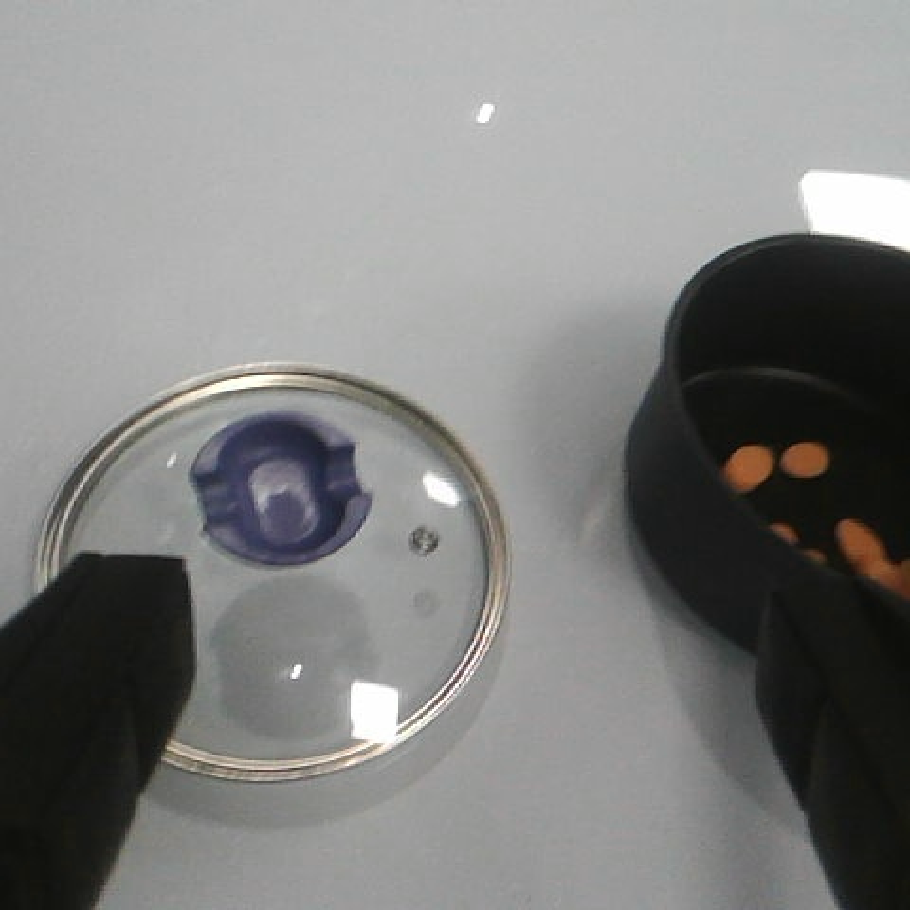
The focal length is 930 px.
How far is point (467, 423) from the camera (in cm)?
39.9
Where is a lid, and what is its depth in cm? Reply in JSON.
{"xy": [330, 522], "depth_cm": 30.9}
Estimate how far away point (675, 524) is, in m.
0.342
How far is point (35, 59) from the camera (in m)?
0.476
